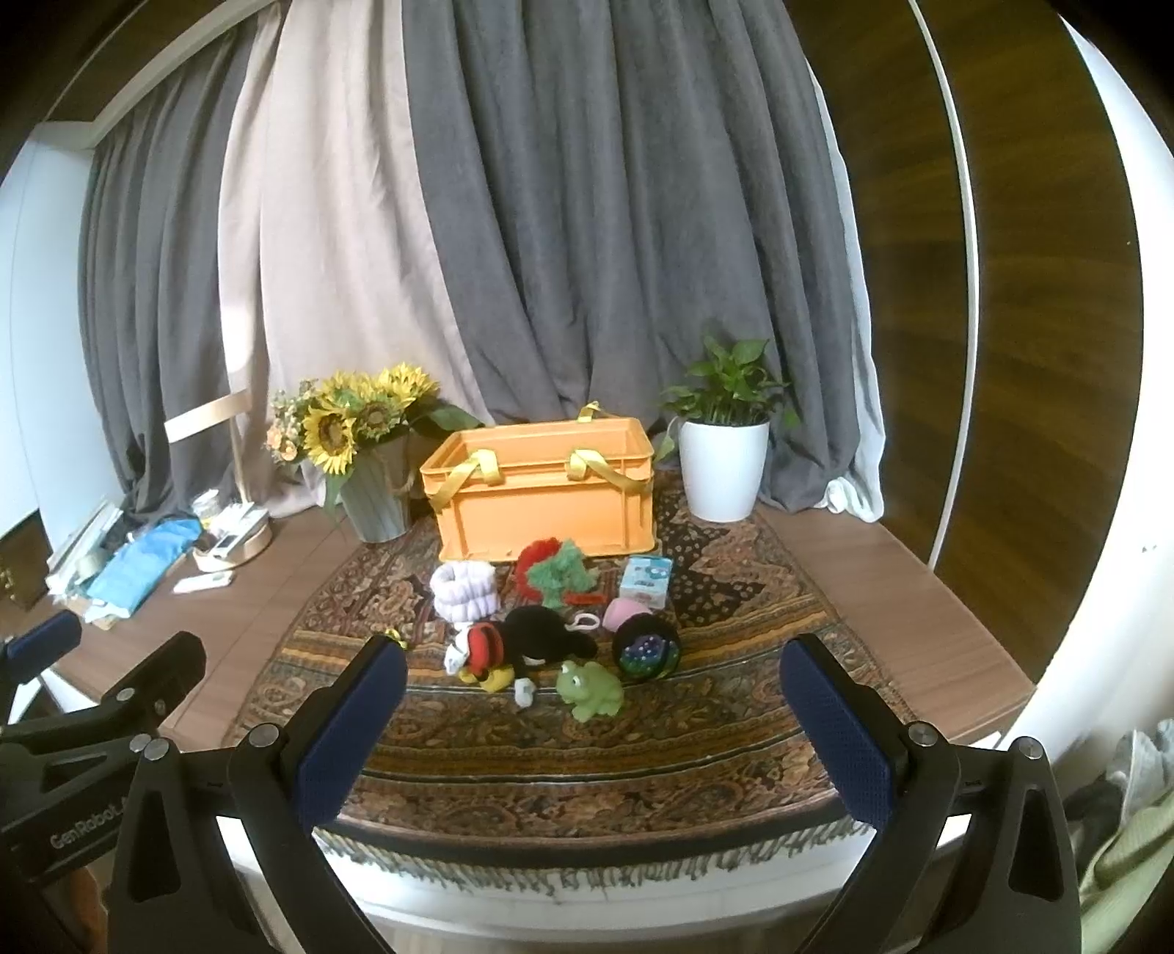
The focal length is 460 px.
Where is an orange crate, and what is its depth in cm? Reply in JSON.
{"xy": [543, 507], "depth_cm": 57.4}
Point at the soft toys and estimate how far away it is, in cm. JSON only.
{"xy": [547, 646], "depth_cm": 41.0}
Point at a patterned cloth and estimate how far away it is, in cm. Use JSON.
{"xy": [718, 734], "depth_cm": 33.6}
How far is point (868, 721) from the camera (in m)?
0.067
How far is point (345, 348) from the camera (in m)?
0.694
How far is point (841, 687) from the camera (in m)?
0.078
